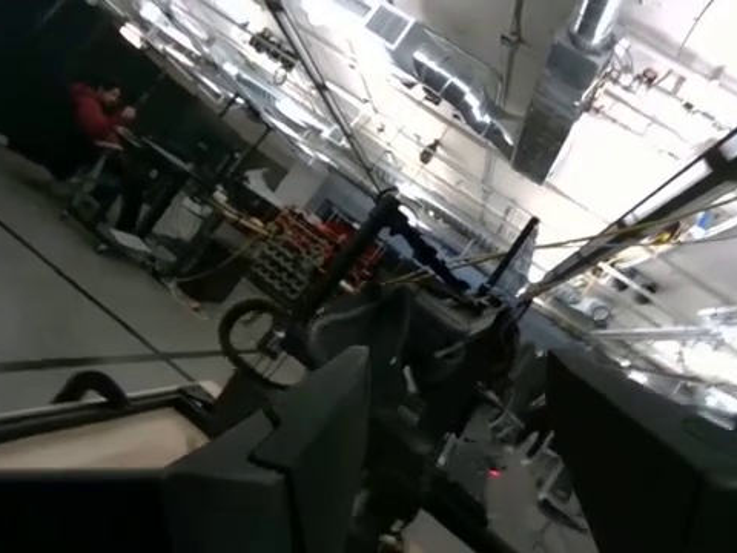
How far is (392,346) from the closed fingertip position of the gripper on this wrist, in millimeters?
235

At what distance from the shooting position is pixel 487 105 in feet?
13.585

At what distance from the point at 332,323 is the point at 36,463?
0.459 meters

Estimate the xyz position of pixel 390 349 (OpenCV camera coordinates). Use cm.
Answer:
(1.6, 5.0, 34.0)

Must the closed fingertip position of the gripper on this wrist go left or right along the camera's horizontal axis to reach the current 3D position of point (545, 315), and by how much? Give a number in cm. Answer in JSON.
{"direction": "right", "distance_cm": 190.6}

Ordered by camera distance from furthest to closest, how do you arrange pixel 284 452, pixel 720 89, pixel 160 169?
pixel 160 169 > pixel 720 89 > pixel 284 452

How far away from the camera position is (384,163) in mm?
5494

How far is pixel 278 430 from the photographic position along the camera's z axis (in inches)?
2.72

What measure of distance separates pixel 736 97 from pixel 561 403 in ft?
11.401

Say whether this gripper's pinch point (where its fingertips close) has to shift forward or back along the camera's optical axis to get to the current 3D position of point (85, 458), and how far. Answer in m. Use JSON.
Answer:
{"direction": "forward", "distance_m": 0.540}

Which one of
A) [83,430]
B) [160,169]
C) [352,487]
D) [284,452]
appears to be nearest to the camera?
[284,452]

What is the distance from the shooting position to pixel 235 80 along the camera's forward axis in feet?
17.618

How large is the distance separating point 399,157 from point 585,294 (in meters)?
2.495

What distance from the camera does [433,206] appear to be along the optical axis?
5.519m

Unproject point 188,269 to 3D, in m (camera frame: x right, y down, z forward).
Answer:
(-1.682, -0.063, 4.840)

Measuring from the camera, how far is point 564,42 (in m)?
2.745

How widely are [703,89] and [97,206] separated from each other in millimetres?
4954

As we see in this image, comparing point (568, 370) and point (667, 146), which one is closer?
point (568, 370)

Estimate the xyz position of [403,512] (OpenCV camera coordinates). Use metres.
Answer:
(0.053, 0.358, 0.747)

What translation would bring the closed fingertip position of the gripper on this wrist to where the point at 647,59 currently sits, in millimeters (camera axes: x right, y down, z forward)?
(1681, -1350, 2779)

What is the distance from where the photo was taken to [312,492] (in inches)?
2.63

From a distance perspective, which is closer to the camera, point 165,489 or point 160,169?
point 165,489

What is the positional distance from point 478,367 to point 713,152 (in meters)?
2.209

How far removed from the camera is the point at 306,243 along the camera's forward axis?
507.7cm

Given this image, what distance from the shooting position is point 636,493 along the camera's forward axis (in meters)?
0.067

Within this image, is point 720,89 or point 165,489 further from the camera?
point 720,89

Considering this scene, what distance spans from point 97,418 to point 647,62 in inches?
132.50
